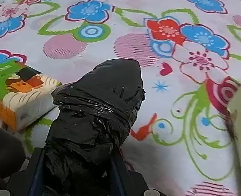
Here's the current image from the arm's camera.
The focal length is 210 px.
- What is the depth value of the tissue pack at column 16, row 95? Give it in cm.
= 14.8
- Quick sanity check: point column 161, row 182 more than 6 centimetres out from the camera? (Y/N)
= Y.
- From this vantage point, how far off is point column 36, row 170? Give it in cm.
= 9.2
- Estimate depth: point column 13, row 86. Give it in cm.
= 15.7
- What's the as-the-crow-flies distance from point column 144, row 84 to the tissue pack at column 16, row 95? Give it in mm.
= 118
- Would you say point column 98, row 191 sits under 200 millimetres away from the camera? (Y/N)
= Y.
